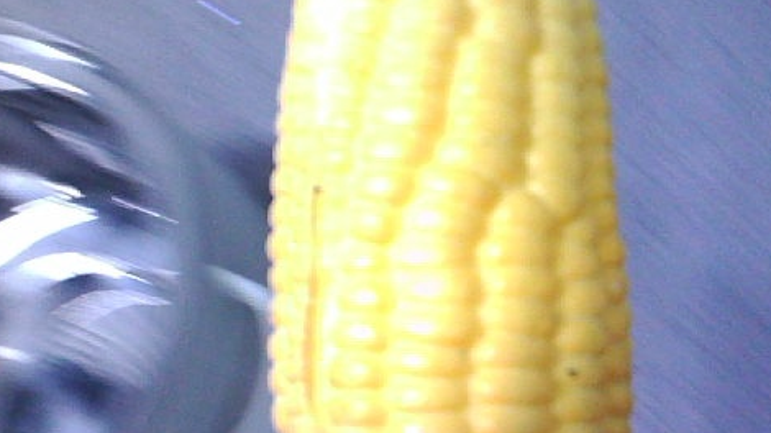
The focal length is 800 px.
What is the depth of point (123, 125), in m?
0.29
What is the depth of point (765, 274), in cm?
35.0
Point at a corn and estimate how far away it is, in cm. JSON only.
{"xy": [451, 333], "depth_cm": 7.7}
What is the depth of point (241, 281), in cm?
26.6
